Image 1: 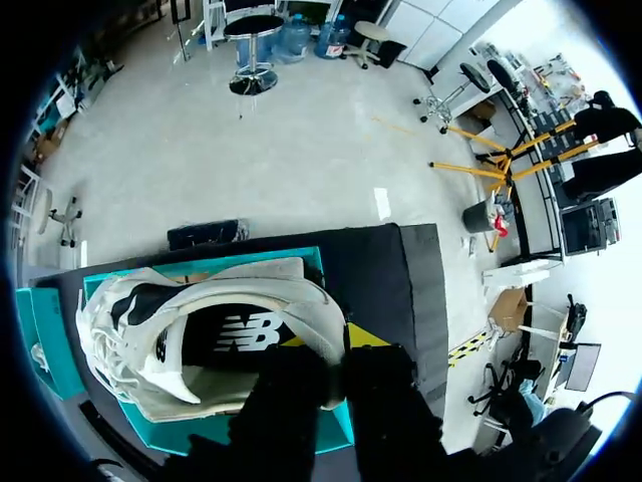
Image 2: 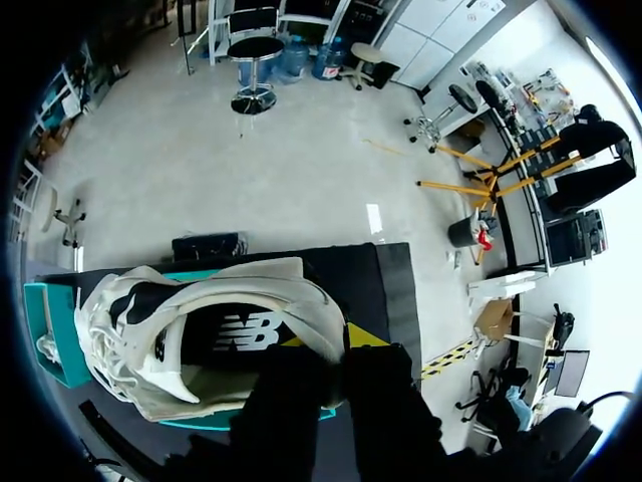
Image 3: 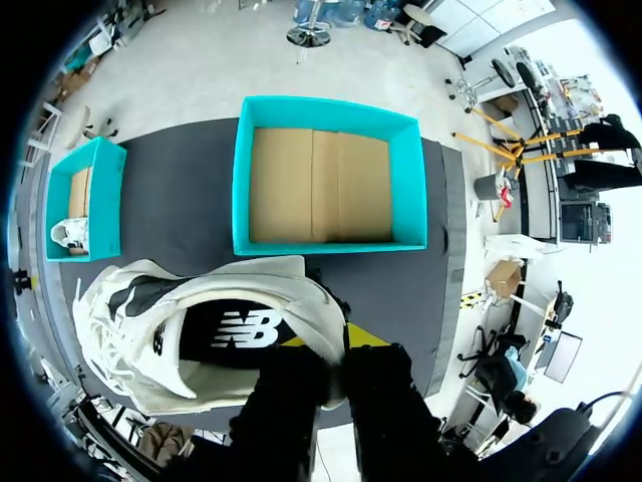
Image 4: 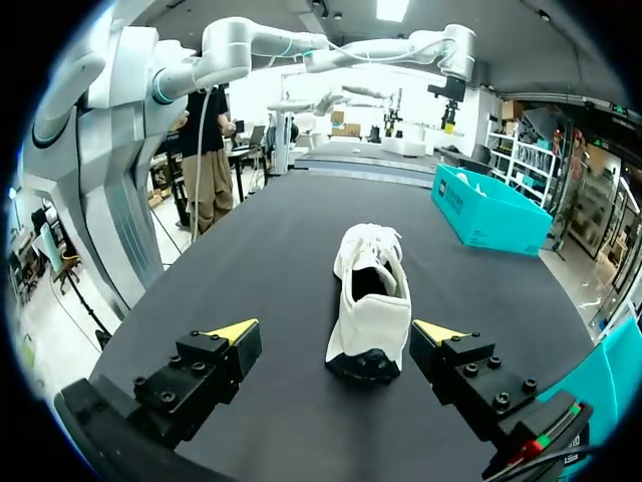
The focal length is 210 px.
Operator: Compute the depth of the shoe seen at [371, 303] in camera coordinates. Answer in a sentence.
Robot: It's roughly 0.16 metres from the lens.
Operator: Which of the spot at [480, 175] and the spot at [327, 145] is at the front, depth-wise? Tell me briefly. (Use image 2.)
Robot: The spot at [327, 145], by the look of it.
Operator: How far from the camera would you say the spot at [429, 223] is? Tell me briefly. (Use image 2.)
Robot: About 1.61 metres.
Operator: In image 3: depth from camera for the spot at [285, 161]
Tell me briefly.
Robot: About 0.45 metres from the camera.
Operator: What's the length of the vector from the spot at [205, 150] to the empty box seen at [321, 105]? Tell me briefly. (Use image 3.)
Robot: roughly 0.29 metres
